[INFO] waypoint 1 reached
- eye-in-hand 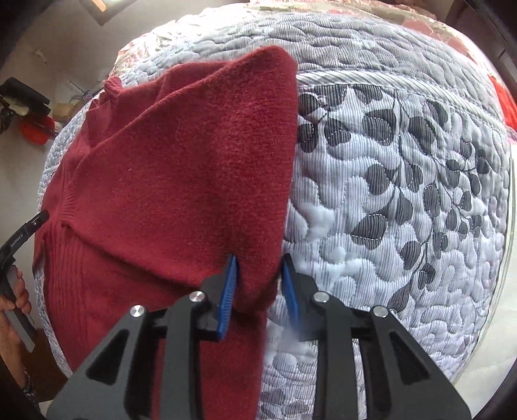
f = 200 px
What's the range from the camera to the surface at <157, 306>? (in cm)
14.2 cm
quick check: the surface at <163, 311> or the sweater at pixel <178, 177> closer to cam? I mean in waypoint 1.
the surface at <163, 311>
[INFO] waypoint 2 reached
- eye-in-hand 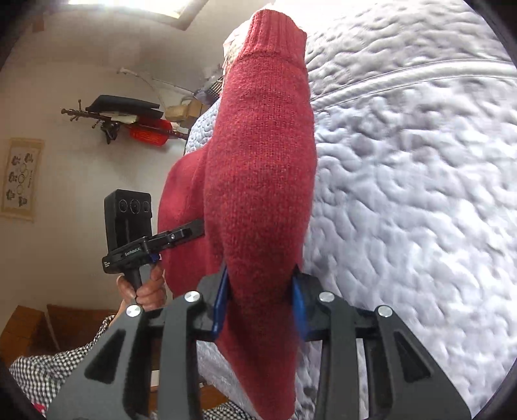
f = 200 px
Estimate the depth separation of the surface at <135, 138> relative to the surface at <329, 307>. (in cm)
160.2 cm
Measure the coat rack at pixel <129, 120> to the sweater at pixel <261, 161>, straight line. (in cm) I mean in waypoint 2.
198.0 cm
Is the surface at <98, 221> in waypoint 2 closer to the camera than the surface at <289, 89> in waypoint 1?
no
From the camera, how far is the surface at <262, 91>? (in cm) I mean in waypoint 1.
10.0 cm
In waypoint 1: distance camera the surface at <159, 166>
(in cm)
14.7 cm
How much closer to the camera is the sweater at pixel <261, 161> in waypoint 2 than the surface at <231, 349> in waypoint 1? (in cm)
2.6 cm
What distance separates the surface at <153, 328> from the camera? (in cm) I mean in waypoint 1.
6.4 cm
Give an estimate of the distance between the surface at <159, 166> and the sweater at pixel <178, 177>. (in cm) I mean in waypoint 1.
2.5 cm
